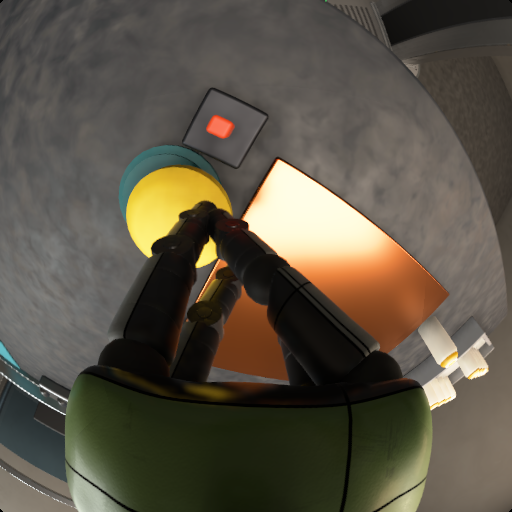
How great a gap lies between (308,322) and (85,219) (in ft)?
0.914

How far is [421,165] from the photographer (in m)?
0.195

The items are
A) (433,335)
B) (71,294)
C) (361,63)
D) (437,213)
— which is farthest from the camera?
(433,335)

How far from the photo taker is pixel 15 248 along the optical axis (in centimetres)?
21.2

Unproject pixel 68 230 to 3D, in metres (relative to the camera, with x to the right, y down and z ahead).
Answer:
(-0.249, -0.034, 0.211)

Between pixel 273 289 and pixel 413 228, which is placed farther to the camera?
pixel 413 228

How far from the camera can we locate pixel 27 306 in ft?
0.941

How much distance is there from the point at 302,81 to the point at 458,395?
2333mm

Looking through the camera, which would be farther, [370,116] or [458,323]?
[458,323]

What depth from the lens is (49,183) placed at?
174 mm

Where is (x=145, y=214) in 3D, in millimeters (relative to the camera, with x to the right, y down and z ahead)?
(-90, -34, 159)

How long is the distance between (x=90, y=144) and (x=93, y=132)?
0.045 ft

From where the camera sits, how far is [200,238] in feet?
0.316

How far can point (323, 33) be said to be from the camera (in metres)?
0.121

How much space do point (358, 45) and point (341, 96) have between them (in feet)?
0.222

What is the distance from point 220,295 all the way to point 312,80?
0.660ft

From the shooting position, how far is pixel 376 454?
0.020 metres

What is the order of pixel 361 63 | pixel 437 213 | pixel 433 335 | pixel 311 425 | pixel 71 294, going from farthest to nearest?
pixel 433 335 > pixel 71 294 > pixel 437 213 > pixel 361 63 > pixel 311 425

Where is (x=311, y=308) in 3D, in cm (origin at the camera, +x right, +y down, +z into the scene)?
(1.5, 1.4, 5.6)

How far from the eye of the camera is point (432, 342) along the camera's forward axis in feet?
1.094

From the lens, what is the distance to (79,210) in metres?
0.200

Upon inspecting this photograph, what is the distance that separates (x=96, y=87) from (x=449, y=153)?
16.71 inches
